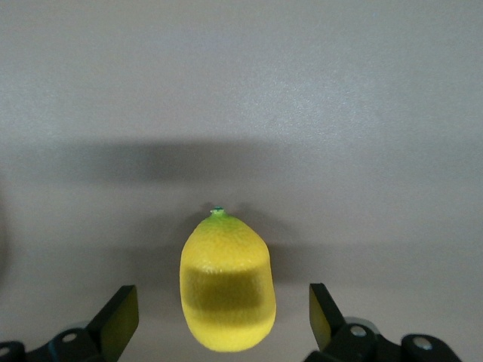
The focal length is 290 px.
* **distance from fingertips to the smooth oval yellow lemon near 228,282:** 0.5 cm
